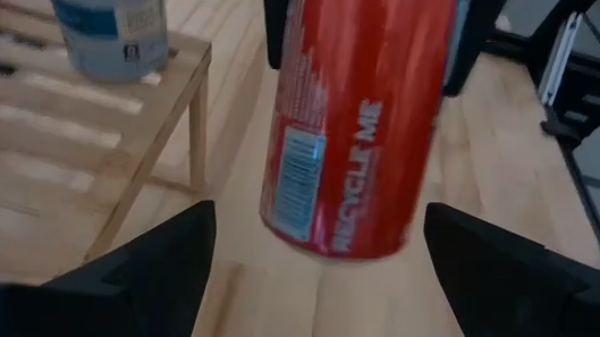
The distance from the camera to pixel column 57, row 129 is 192 millimetres.
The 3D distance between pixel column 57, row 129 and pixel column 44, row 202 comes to 50 millimetres.
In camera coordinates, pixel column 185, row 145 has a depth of 404 millimetres.
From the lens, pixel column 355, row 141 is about 136 millimetres away.
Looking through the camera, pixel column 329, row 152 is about 139 millimetres away.
